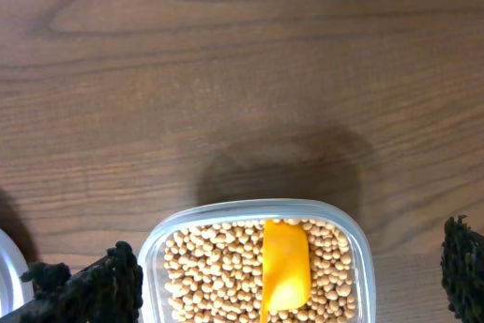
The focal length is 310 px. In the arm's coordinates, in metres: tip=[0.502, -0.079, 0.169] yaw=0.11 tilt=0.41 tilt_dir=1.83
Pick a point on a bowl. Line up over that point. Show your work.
Bowl: at (277, 208)
Spot straight below the gripper: (291, 199)
Offset right in the image ≈ -0.010 m
Offset up in the image ≈ -0.006 m
Image right, in the arm's axes = (cos(yaw), sin(yaw)) = (cos(0.11), sin(0.11)) = (0.994, 0.110)
Image up, in the arm's axes = (-sin(yaw), cos(yaw)) = (-0.110, 0.994)
Move = offset right * image right + offset up * image up = -0.010 * (0.994, 0.110) + (-0.006) * (-0.110, 0.994) = (-0.009, -0.007) m
New position = tip + move = (0.502, -0.079) + (-0.009, -0.007) = (0.493, -0.086) m
Length of the move = sqrt((-0.009)^2 + (-0.007)^2) = 0.011 m
Already lined up (within 0.02 m)? 0.011 < 0.02, so yes
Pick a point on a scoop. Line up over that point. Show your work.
Scoop: at (287, 277)
Spot straight below the gripper: (291, 199)
Offset right in the image ≈ -0.003 m
Offset up in the image ≈ -0.052 m
Image right, in the arm's axes = (cos(yaw), sin(yaw)) = (cos(0.11), sin(0.11)) = (0.994, 0.110)
Image up, in the arm's axes = (-sin(yaw), cos(yaw)) = (-0.110, 0.994)
Move = offset right * image right + offset up * image up = -0.003 * (0.994, 0.110) + (-0.052) * (-0.110, 0.994) = (0.003, -0.052) m
New position = tip + move = (0.502, -0.079) + (0.003, -0.052) = (0.505, -0.131) m
Length of the move = sqrt(0.003^2 + (-0.052)^2) = 0.052 m
Already lined up (within 0.02 m)? 0.052 >= 0.02, so no
